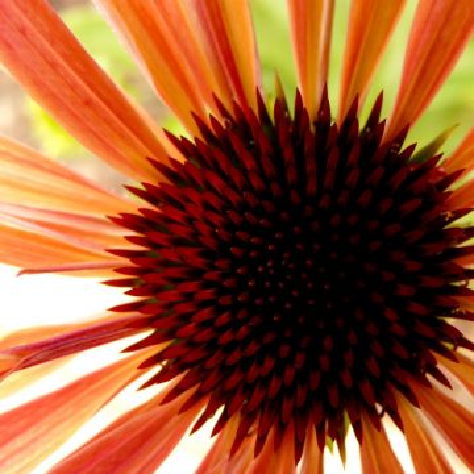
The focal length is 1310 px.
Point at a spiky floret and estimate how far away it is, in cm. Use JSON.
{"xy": [296, 271], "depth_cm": 11.9}
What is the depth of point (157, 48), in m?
0.120
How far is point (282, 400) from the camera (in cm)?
12.4
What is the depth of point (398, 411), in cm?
12.5
